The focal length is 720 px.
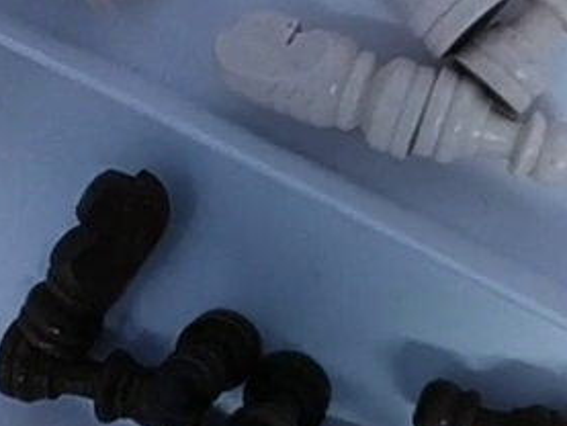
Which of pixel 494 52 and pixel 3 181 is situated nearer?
pixel 494 52

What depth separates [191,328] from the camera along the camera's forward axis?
13.6cm

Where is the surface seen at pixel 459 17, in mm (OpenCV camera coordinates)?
(27, -31, 109)

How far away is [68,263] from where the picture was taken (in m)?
0.129

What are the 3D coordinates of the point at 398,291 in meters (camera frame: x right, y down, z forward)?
(0.021, 0.015, 0.132)

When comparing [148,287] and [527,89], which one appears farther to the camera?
[148,287]

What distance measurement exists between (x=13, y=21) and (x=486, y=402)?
0.122 m

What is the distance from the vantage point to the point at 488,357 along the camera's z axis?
13.0 cm

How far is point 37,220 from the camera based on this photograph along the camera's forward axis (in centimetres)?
14.8

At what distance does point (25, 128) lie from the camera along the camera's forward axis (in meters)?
0.147

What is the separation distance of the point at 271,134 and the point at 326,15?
0.024 meters

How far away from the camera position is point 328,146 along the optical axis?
0.130 metres

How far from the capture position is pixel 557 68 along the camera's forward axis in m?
0.121

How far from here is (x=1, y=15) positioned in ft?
0.460

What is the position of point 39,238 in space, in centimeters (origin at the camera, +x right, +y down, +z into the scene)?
(-5.2, 0.5, 14.8)

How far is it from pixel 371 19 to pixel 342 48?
0.015 meters

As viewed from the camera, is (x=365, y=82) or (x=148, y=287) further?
(x=148, y=287)

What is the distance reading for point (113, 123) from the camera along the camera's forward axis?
142 millimetres

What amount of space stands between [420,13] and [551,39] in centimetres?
2.3

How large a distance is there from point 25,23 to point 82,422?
8.4cm

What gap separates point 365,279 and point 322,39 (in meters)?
0.045
